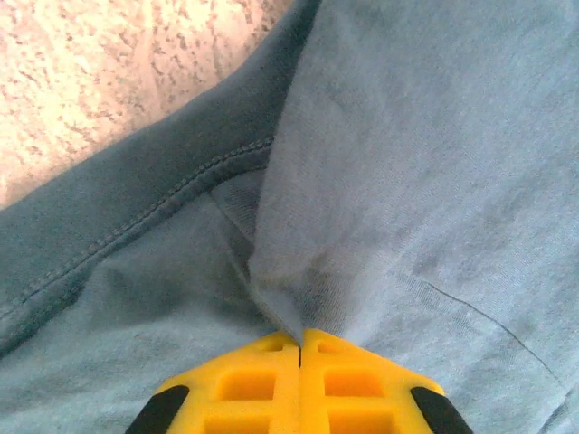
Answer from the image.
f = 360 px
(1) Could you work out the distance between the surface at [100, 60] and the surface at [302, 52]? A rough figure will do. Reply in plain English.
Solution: The straight-line distance between the surface at [100, 60] and the surface at [302, 52] is 46 mm.
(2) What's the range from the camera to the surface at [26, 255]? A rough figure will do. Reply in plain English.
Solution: The distance from the camera to the surface at [26, 255] is 81 mm.
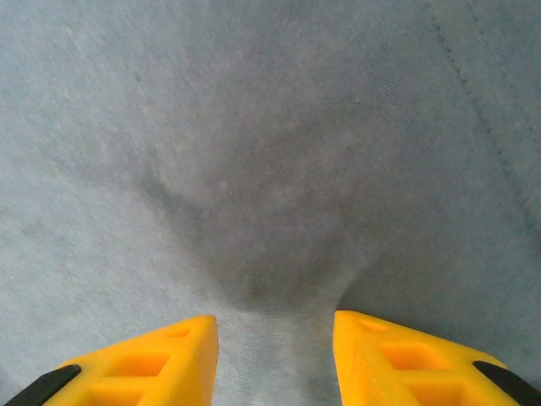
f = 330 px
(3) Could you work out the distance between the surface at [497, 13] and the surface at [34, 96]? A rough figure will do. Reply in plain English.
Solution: The straight-line distance between the surface at [497, 13] and the surface at [34, 96] is 141 mm.
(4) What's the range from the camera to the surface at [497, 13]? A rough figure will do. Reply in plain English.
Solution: The distance from the camera to the surface at [497, 13] is 67 mm.
